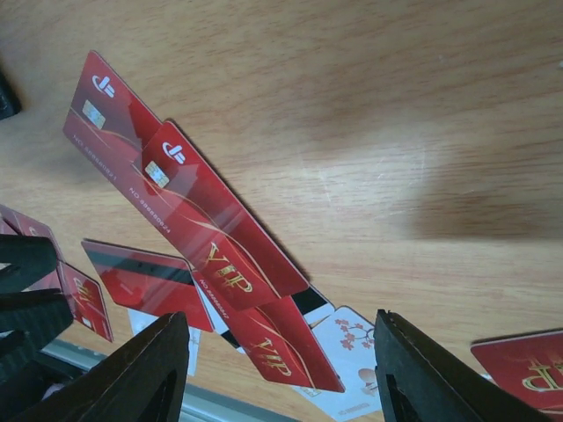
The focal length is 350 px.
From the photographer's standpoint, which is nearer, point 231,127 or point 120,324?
point 231,127

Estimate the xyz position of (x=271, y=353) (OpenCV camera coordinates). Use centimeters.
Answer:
(-0.4, 7.8, 18.6)

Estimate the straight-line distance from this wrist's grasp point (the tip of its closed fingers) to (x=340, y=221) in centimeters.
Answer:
4.3

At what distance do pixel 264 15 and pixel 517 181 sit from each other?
79 mm

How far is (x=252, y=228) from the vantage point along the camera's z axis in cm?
13.8

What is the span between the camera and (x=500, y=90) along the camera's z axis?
0.08 metres

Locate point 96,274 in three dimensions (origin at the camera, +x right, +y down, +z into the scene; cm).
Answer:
(-12.4, 4.5, 23.3)

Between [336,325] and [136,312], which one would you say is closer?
[336,325]

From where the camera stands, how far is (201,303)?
0.19 meters

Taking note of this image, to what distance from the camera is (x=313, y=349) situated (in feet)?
0.55

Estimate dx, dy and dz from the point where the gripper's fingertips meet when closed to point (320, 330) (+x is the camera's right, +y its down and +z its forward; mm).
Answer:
(18, 21, 60)

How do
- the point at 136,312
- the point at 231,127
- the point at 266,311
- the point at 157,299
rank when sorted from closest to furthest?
the point at 231,127 → the point at 266,311 → the point at 157,299 → the point at 136,312

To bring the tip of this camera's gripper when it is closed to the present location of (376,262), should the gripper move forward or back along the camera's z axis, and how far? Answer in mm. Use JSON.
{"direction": "forward", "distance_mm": 26}

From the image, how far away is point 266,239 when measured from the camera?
13.8 centimetres

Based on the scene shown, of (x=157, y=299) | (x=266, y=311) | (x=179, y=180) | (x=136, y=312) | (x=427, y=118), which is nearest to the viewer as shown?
(x=427, y=118)

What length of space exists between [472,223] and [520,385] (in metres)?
0.07

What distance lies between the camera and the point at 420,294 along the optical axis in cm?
12.1

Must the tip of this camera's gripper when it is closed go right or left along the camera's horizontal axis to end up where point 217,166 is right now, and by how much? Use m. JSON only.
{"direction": "left", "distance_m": 0.024}

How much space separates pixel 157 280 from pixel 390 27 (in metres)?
0.17

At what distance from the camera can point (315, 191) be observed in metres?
0.12

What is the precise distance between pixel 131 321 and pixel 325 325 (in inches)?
6.40

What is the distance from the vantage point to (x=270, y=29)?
9.4 centimetres

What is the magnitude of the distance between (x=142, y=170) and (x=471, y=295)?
0.14 metres

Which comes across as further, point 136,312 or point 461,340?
point 136,312

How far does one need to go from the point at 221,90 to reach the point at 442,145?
6.8cm

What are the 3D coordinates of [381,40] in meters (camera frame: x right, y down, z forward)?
(0.025, -0.041, 0.084)

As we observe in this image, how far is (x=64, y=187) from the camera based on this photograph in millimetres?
188
